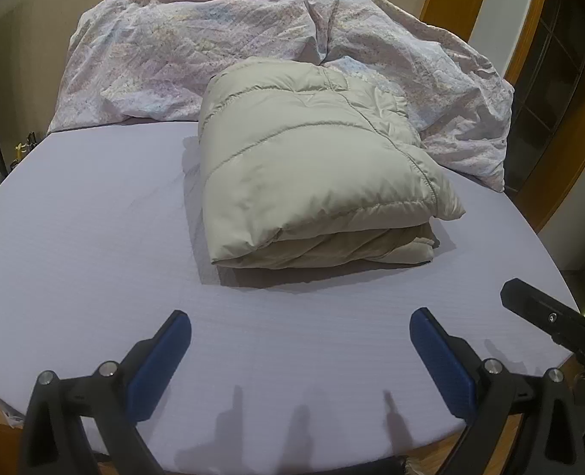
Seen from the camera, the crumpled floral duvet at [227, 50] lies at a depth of 38.3 centimeters.
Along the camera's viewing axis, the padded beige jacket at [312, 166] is 19.9 centimeters out.
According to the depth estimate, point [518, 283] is 10.8 centimeters from the camera.
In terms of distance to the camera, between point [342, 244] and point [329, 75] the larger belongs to point [329, 75].
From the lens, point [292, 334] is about 20.2 centimeters away.
